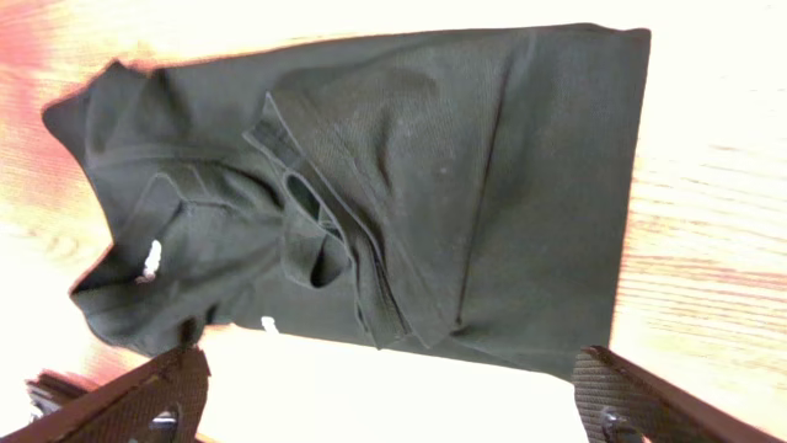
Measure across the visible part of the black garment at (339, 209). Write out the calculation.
Physical size ≈ 20.9 cm
Opposite edges: (332, 339), (349, 39)
Size in the image = sqrt((349 - 332)^2 + (339 - 39)^2) = 300 px
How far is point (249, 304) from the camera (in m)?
0.33
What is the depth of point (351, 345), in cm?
30.6
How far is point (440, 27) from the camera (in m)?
0.21
